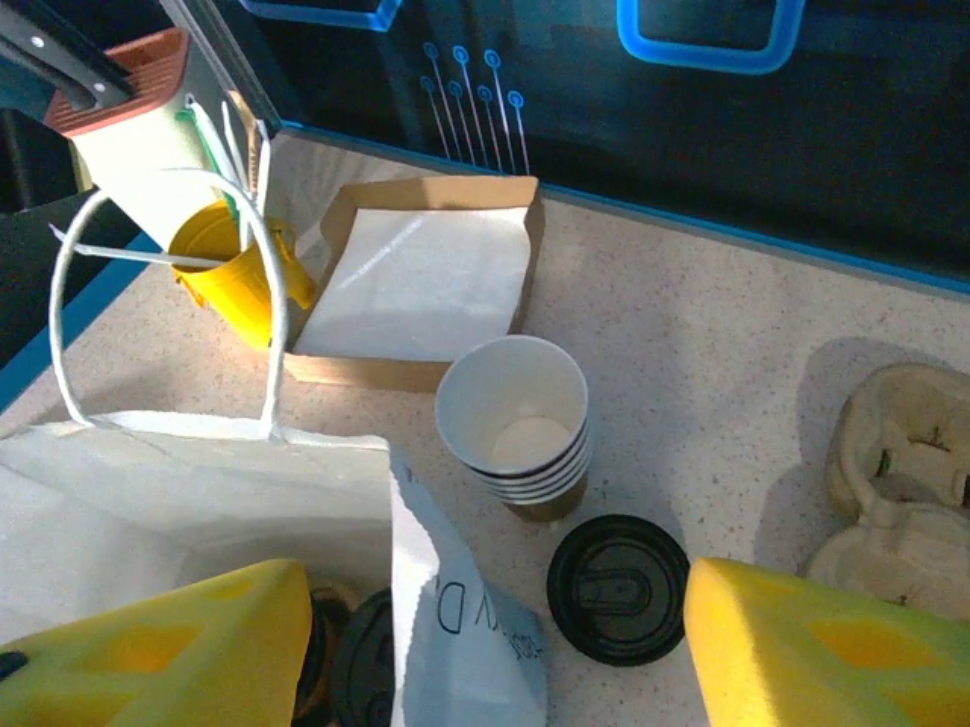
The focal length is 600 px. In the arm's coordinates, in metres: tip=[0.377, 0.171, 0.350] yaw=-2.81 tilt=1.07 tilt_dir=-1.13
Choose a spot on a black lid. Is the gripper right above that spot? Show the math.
Black lid: at (617, 571)
Going straight down, the gripper lands at: (603, 723)
Gap right in the image ≈ 0.020 m
Gap up in the image ≈ 0.084 m
Image right, in the arm's axes = (cos(yaw), sin(yaw)) = (cos(-2.81), sin(-2.81)) = (-0.946, -0.326)
Image up, in the arm's axes = (-sin(yaw), cos(yaw)) = (0.326, -0.946)
Move = gap right * image right + gap up * image up = 0.020 * (-0.946, -0.326) + 0.084 * (0.326, -0.946) = (0.008, -0.086) m
New position = tip + move = (0.377, 0.171) + (0.008, -0.086) = (0.385, 0.085) m
Length of the move = sqrt(0.008^2 + (-0.086)^2) = 0.086 m
Lined up (within 0.02 m)? 0.086 >= 0.02, so no
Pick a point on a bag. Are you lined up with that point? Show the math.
Bag: at (129, 506)
Going straight down, the gripper lands at: (603, 723)
Gap right in the image ≈ -0.225 m
Gap up in the image ≈ 0.091 m
Image right, in the arm's axes = (cos(yaw), sin(yaw)) = (cos(-2.81), sin(-2.81)) = (-0.946, -0.326)
Image up, in the arm's axes = (-sin(yaw), cos(yaw)) = (0.326, -0.946)
Move = gap right * image right + gap up * image up = -0.225 * (-0.946, -0.326) + 0.091 * (0.326, -0.946) = (0.243, -0.013) m
New position = tip + move = (0.377, 0.171) + (0.243, -0.013) = (0.620, 0.158) m
Length of the move = sqrt(0.243^2 + (-0.013)^2) = 0.243 m
Lined up (within 0.02 m)? 0.243 >= 0.02, so no
